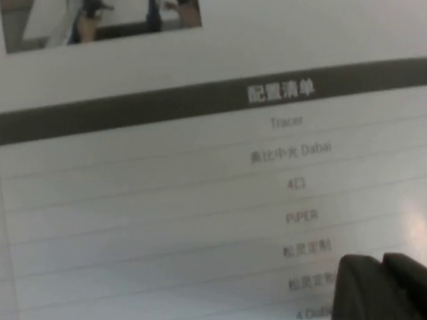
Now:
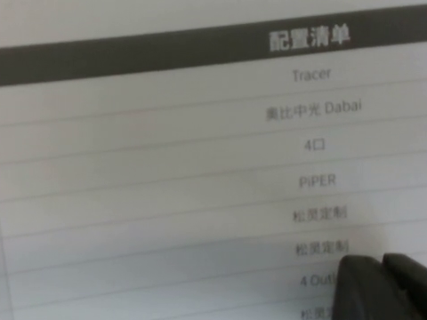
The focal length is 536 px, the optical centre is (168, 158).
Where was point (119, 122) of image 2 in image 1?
[116, 171]
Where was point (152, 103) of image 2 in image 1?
[142, 156]
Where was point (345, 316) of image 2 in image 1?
on the gripper
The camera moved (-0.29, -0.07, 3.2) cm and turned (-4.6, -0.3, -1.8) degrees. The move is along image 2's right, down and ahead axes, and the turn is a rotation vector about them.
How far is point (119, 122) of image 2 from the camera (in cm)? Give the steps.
In image 1: (116, 171)
Lens distortion: small
With the camera's turn undone = (116, 171) rotated by (4.6, 0.3, 1.8) degrees = (119, 126)
Disparity in y = 126 - 122 = 4 px, too small to triangulate
Estimated depth ≈ 11.8 cm
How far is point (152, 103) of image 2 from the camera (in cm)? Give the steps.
In image 1: (142, 156)
Lens distortion: small
With the camera's turn undone = (142, 156) rotated by (4.6, 0.3, 1.8) degrees = (145, 112)
Disparity in y = 112 - 103 = 9 px, too small to triangulate
Estimated depth ≈ 11.9 cm
